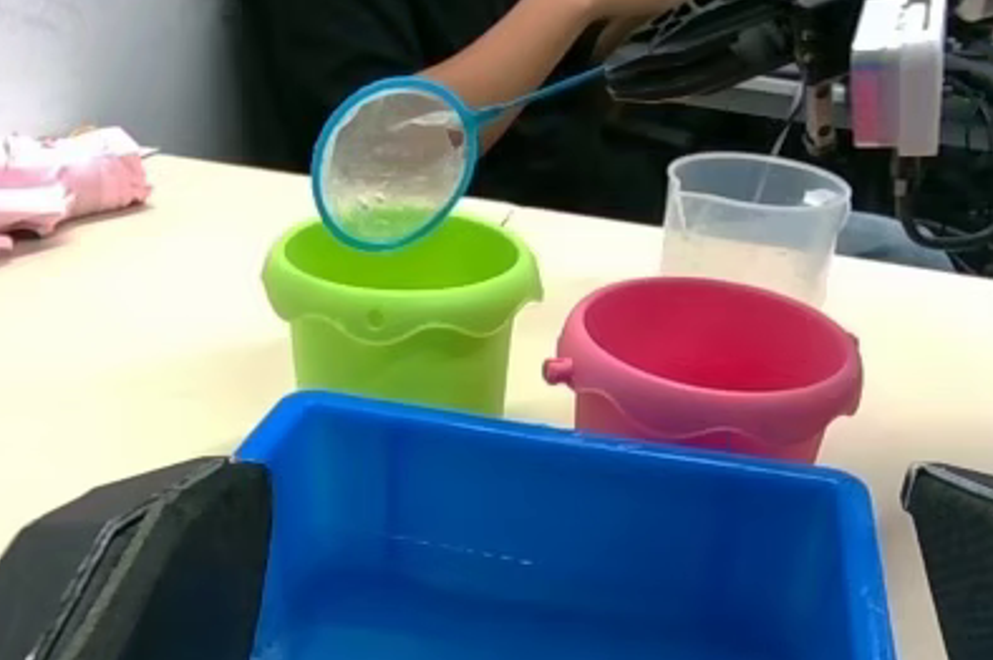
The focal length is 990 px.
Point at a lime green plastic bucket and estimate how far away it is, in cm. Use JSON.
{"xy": [409, 323], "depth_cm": 37.2}
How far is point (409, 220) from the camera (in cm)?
41.1
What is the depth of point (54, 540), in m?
0.071
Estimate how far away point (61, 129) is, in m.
0.788
